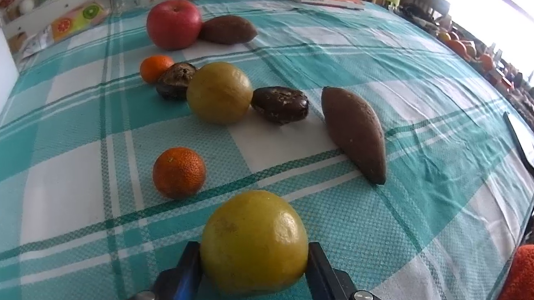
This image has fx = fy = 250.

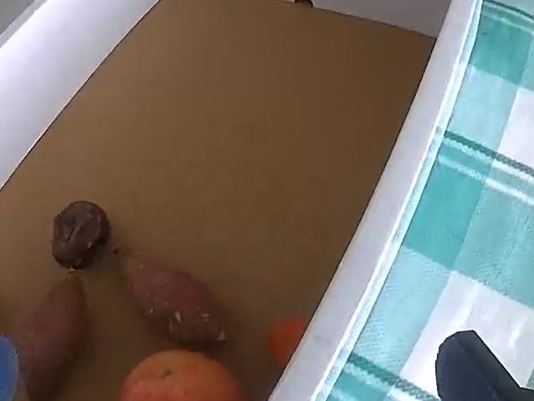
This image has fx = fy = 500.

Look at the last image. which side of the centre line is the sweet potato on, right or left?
left
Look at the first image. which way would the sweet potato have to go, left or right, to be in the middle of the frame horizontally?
left
